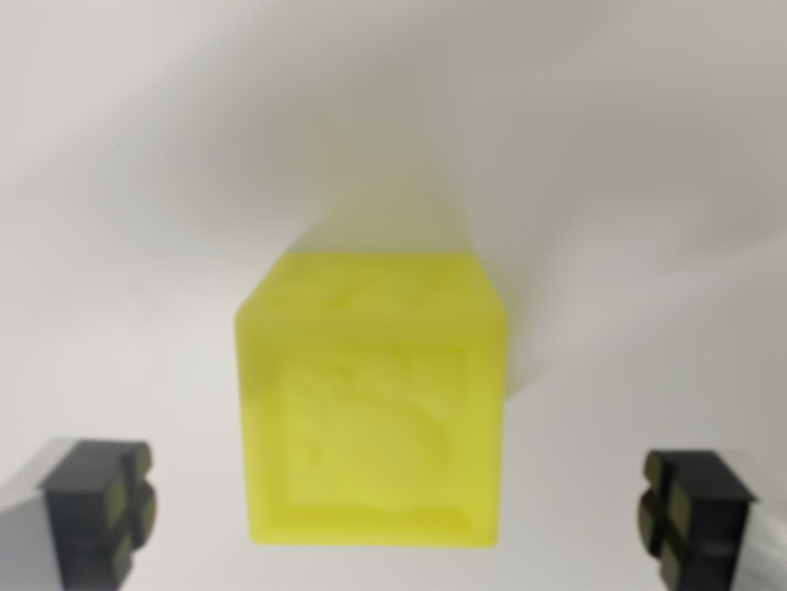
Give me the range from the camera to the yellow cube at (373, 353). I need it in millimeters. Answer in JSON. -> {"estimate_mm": 128}
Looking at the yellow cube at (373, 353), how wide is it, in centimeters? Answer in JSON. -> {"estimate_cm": 5.5}
